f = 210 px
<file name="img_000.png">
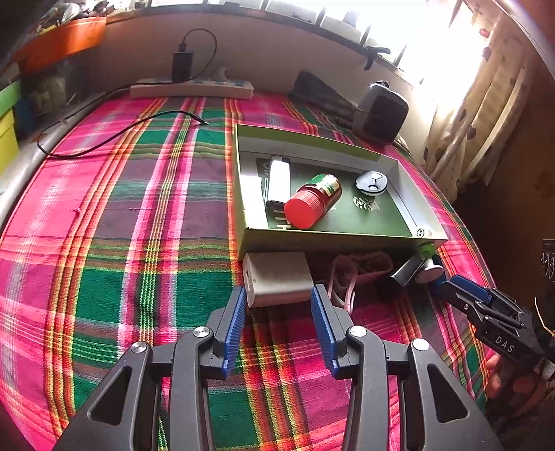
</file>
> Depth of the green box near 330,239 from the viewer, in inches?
~5.7 in
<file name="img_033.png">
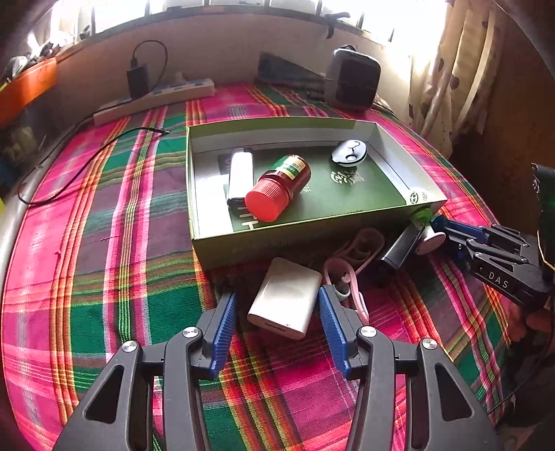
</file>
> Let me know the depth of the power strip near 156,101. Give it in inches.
~11.8 in
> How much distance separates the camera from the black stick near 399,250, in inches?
~5.2 in
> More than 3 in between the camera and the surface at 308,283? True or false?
true
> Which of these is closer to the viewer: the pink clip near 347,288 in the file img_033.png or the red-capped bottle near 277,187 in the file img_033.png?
the pink clip
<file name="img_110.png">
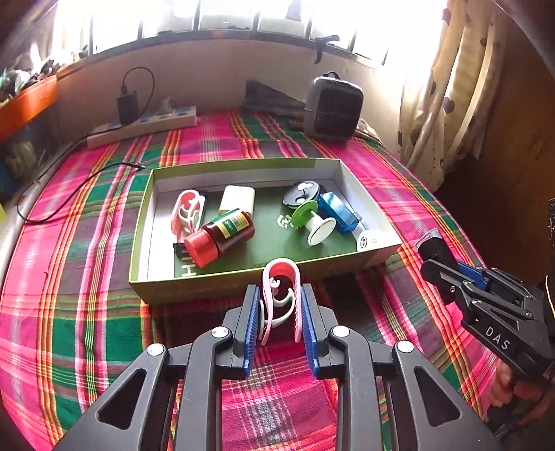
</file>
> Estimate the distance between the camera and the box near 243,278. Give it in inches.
~5.8 in
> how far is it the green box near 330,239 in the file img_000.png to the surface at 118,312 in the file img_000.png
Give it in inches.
~5.9 in
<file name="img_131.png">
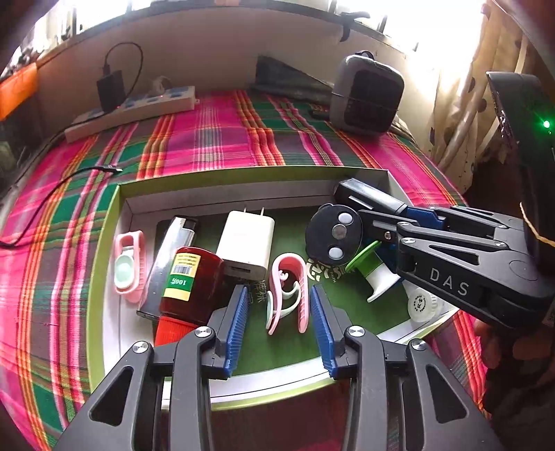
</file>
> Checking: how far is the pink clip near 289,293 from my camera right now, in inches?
~4.8 in
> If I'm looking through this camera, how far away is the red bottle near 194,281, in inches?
~3.9 in
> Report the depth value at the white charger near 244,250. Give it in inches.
~5.0 in
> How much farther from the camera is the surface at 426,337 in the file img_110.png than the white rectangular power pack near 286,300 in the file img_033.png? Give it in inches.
1.9 in
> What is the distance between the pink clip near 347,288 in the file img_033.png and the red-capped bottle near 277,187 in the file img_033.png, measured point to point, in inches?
~3.2 in
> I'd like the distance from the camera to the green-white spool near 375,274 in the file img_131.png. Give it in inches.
~5.3 in
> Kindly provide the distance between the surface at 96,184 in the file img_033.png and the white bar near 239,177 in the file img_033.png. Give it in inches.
~6.8 in
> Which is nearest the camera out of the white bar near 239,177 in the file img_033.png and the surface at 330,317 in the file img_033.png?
the surface at 330,317 in the file img_033.png
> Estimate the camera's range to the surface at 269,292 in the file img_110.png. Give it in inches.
~4.5 in
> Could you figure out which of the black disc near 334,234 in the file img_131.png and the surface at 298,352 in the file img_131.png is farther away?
the black disc near 334,234 in the file img_131.png
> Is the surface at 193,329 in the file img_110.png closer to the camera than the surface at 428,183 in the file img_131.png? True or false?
true
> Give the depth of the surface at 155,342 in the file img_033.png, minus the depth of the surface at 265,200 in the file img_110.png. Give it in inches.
-5.5 in
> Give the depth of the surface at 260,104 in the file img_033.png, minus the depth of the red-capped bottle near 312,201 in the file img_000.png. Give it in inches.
6.5 in
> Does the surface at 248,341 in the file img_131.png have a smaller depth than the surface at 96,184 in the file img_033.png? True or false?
true
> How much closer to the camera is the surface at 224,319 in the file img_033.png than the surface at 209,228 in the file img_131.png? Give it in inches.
2.7 in
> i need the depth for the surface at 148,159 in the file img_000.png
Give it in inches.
~7.4 in
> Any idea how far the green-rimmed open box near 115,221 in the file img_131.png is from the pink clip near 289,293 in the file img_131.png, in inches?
~5.1 in
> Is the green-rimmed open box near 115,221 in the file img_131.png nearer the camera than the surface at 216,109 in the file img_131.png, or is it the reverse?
the green-rimmed open box near 115,221 in the file img_131.png
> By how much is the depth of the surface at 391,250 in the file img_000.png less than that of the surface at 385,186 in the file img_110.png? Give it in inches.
5.9 in
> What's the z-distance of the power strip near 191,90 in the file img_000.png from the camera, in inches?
~12.5 in
